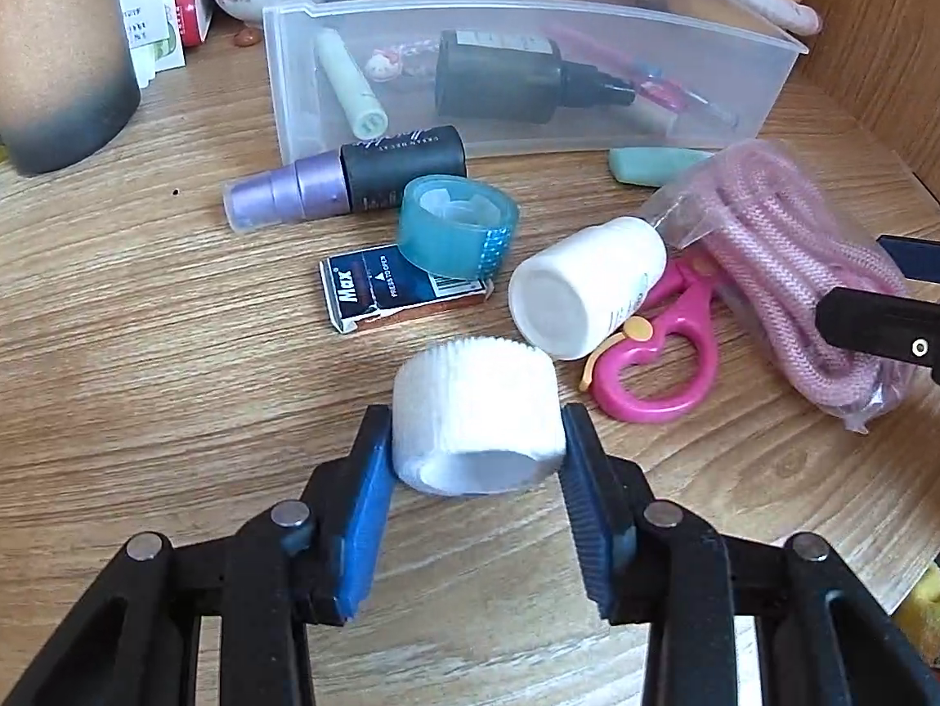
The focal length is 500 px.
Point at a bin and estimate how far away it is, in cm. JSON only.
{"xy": [521, 10], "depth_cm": 15.4}
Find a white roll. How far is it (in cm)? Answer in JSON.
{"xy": [480, 429], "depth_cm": 9.6}
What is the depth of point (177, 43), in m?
0.242
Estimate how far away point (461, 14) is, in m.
0.150
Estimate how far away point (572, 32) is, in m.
0.167
